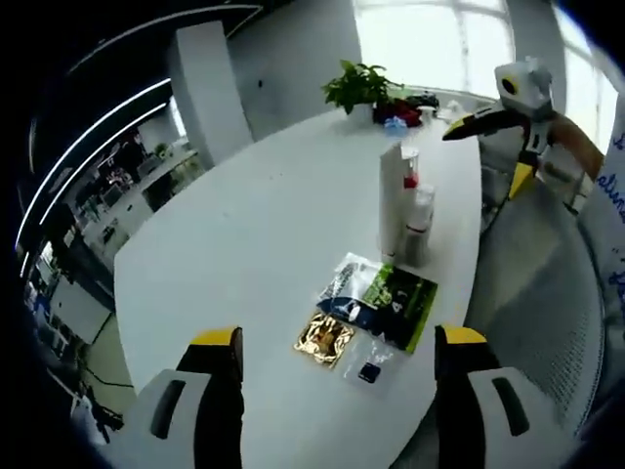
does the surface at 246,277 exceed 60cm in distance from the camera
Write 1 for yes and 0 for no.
0

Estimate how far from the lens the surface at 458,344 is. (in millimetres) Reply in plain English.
The camera sees the surface at 458,344 at a depth of 77mm.

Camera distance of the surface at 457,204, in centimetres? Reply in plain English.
The range from the camera to the surface at 457,204 is 40.2cm.

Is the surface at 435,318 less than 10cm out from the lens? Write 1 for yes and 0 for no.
0

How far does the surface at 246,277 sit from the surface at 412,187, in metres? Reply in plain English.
A string stretched from the surface at 412,187 to the surface at 246,277 would measure 0.315m.

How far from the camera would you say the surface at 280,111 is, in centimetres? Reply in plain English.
Along the camera's viewing axis, the surface at 280,111 is 258.8cm out.

